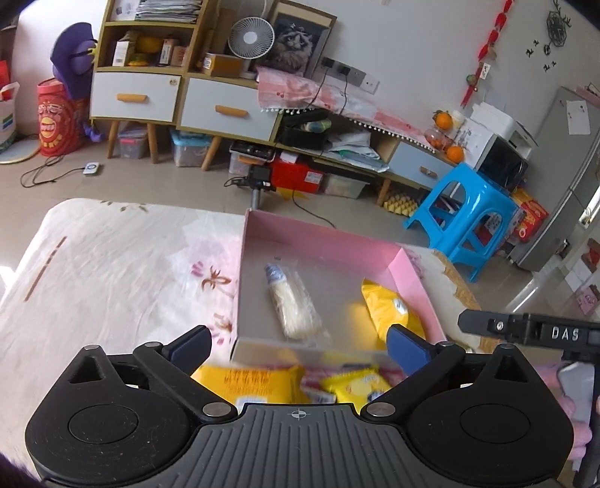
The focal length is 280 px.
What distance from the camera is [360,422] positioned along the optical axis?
0.170 ft

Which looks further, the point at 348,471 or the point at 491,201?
the point at 491,201

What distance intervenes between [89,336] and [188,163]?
1.016 metres

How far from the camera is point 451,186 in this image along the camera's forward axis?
1.327 metres

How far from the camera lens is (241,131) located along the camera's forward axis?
976 mm

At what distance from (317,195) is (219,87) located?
2.117 ft

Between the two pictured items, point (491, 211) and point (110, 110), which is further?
point (491, 211)

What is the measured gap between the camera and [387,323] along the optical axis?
1.033 ft

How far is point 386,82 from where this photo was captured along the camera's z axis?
1146 mm

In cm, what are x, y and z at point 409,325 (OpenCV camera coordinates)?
(12.5, 7.5, 29.7)

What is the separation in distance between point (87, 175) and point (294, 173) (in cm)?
86.2

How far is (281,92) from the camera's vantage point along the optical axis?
894 millimetres

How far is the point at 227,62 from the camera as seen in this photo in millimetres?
792

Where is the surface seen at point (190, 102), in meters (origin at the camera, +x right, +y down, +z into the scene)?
(-0.397, -0.572, 0.843)

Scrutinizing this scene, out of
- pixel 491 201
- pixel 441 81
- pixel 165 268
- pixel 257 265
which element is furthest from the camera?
pixel 441 81

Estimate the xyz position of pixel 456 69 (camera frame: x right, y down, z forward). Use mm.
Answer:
(863, -1046, 1091)

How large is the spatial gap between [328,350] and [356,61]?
4.360ft

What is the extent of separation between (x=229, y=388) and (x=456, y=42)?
1726mm

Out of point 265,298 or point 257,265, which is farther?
point 257,265

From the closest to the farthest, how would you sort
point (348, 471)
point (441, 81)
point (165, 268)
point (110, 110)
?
point (348, 471)
point (165, 268)
point (110, 110)
point (441, 81)

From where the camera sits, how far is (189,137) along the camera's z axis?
99.5 centimetres

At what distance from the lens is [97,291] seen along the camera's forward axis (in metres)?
0.241

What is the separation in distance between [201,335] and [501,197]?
1.246 m
